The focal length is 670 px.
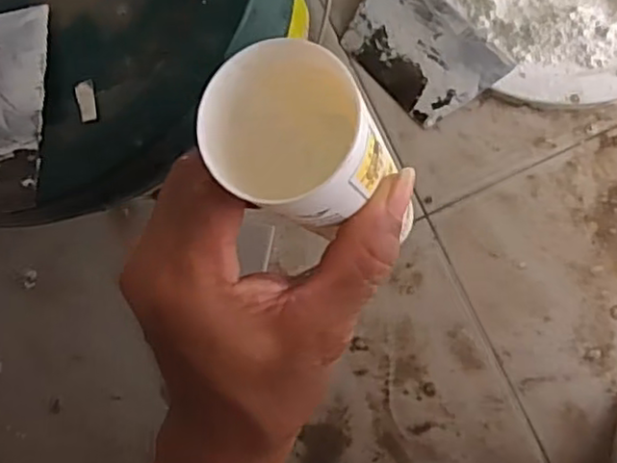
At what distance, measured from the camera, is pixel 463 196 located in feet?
2.022

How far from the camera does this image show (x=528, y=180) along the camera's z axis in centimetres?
60.6

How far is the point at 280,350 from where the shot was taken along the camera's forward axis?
9.30 inches

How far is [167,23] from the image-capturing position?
30.9cm

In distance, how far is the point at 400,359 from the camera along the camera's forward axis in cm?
63.7

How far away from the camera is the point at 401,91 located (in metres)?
0.613

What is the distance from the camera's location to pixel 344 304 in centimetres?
23.5

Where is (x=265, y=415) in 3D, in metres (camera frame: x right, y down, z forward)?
(-0.016, 0.064, 0.248)

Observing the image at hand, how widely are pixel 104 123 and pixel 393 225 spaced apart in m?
0.164

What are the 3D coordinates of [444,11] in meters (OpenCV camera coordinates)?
(0.121, -0.198, 0.579)

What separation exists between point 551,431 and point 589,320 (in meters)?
0.105

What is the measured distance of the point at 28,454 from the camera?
694mm

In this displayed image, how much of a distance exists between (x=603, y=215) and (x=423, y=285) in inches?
6.73

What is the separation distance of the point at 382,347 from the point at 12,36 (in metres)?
0.430

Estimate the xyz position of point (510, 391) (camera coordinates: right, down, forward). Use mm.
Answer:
(182, 140, 627)

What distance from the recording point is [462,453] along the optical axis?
0.637m
